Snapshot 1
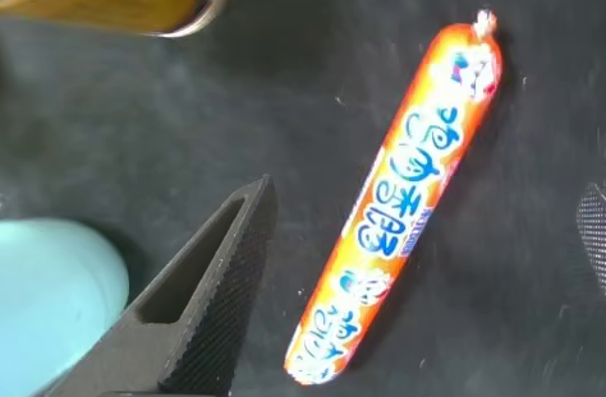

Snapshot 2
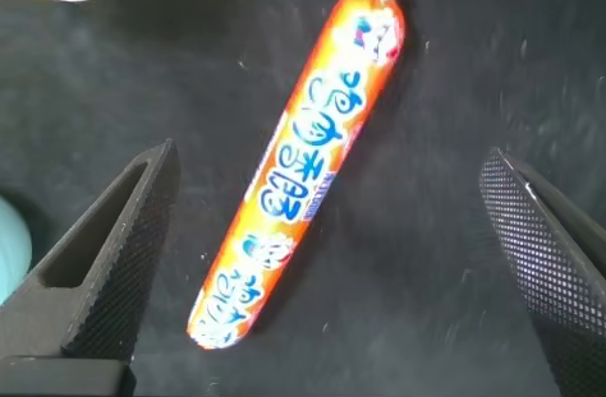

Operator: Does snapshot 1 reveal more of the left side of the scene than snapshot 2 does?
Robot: Yes.
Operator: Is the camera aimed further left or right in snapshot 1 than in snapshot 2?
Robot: Left.
